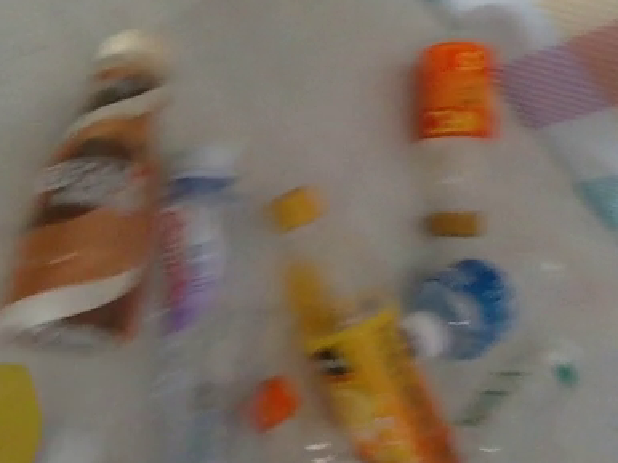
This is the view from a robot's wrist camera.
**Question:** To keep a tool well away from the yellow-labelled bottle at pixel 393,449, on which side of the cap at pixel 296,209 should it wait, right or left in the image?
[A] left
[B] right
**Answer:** A

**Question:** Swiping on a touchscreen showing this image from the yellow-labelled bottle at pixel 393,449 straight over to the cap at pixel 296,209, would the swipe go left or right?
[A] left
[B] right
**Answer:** A

